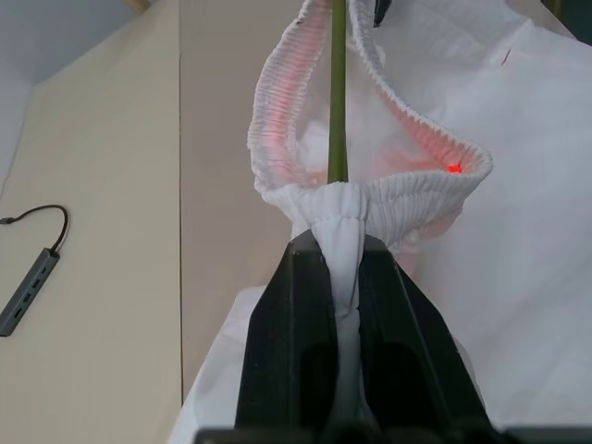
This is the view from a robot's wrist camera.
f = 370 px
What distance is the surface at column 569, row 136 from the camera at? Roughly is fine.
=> 23cm or so.
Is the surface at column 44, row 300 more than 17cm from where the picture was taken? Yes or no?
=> yes
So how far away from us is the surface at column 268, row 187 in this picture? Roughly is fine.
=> 12cm or so.
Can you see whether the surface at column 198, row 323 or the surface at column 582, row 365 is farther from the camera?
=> Farther: the surface at column 198, row 323
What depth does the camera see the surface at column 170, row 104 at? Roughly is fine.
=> 48cm, roughly.
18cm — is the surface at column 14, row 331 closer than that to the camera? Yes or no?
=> no
